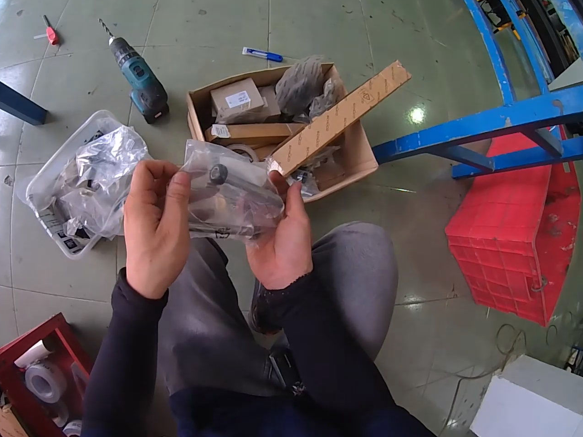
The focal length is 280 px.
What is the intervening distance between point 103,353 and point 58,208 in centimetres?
58.3

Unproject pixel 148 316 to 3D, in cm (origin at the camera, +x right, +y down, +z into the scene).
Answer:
(-14.0, 9.8, 24.1)

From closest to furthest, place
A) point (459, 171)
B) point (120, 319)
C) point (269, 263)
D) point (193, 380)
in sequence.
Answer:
point (120, 319)
point (269, 263)
point (193, 380)
point (459, 171)

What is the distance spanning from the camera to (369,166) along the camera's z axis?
69.3 centimetres

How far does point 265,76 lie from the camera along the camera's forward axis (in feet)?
1.998

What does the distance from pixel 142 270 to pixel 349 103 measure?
1.959 feet

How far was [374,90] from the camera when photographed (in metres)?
0.636

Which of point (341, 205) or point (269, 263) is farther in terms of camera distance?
point (341, 205)

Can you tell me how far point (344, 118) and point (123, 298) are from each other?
1.960 feet

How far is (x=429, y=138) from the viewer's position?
0.651m

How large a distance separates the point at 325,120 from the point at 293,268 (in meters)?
0.438

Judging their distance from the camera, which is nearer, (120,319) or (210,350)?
(120,319)

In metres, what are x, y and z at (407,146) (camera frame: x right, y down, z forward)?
(0.333, -0.204, 0.733)

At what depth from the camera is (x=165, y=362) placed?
0.386 m

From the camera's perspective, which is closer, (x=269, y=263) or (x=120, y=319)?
(x=120, y=319)

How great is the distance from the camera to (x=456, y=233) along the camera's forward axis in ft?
3.059

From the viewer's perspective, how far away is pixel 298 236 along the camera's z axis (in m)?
0.325

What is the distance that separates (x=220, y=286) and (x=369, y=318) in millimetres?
245

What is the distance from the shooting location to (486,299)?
984mm

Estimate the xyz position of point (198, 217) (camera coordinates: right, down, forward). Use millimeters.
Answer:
(-101, -2, 297)

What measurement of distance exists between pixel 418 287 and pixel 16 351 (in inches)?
49.54

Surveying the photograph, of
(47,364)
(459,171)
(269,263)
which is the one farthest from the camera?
(459,171)

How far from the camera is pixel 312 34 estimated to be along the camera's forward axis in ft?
2.885
